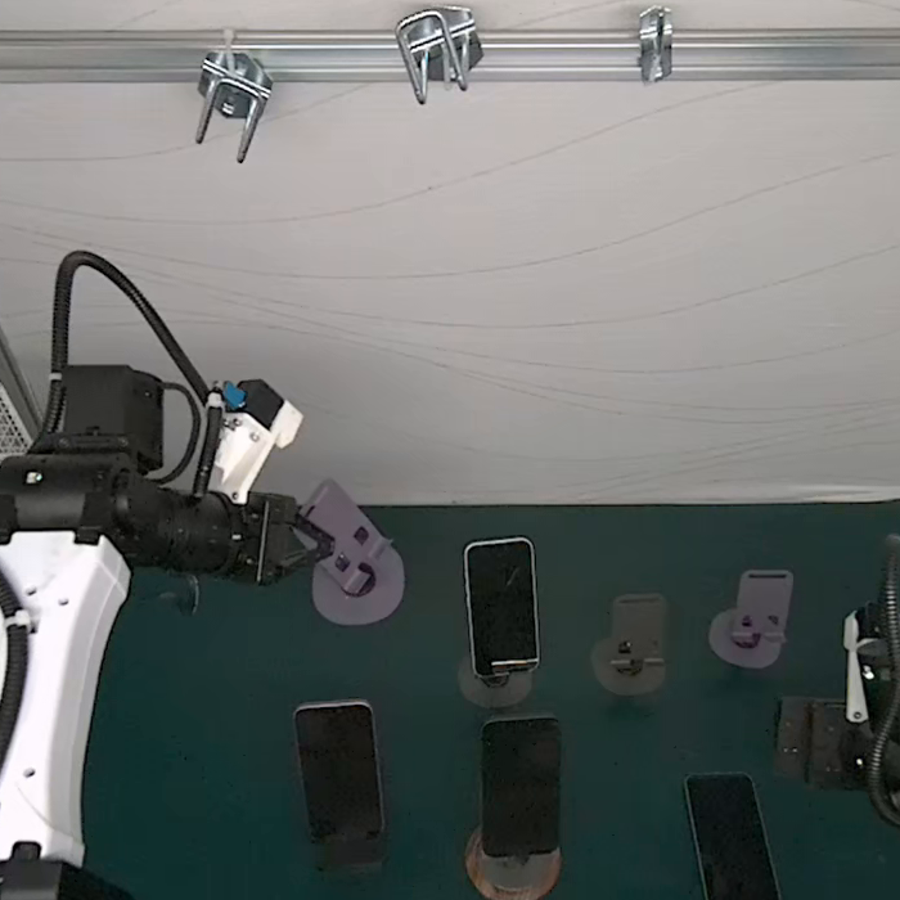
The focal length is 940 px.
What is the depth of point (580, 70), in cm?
81.0
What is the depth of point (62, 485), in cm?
53.4
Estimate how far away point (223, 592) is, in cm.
68.4
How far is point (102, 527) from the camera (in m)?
0.522
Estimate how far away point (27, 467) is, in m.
0.540
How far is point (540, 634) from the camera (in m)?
1.007
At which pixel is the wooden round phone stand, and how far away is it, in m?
(526, 883), 0.908 m
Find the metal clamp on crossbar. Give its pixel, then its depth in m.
(237, 82), 0.821 m
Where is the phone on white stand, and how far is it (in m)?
(499, 574), 0.977 m
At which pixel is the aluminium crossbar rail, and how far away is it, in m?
(448, 62), 0.745 m
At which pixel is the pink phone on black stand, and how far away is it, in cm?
(334, 738), 83.1 cm
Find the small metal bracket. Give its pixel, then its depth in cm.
(657, 57), 80.4 cm
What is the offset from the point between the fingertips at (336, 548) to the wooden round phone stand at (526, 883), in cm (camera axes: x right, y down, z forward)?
16.2, 31.7, 14.5
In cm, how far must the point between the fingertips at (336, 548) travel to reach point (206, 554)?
13.0
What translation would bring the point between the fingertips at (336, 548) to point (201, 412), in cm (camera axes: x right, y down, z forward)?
-8.0, -9.2, -9.9
